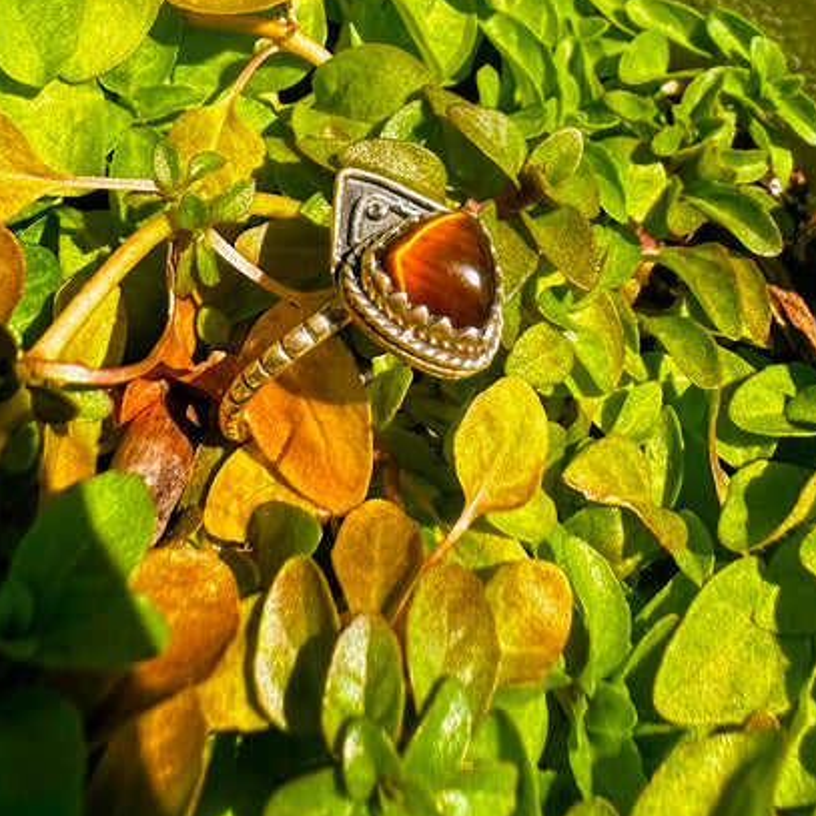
how wide would u say the silver ring located at column 393, row 289 is
Report lengths in centimeters. Digits only.

1.7

Let me know the length of the orange leaf located at column 313, row 420. Report lengths in centimeters. Digits only.

1.8

How long does the silver ring located at column 393, row 289 measure from end to end? Report lengths in centimeters. Digits only.

2.4

What width must the gripper clear to close on the orange leaf located at column 313, row 420? Report lengths in centimeters. Digits only.

1.0

